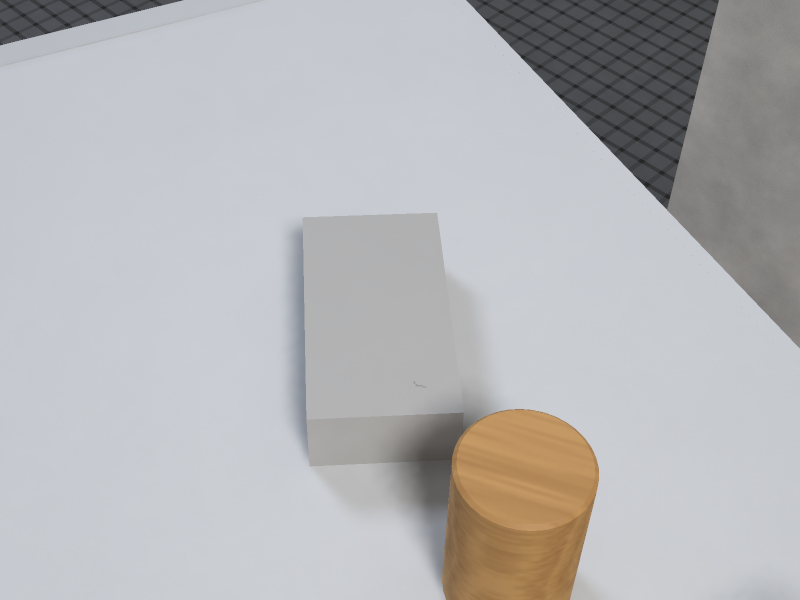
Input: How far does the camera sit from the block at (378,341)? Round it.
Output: Its depth is about 24 centimetres.
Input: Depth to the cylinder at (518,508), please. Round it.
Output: Roughly 18 centimetres from the viewpoint.
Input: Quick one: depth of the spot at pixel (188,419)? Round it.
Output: 24 centimetres or so.
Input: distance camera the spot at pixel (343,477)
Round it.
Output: Around 23 centimetres.
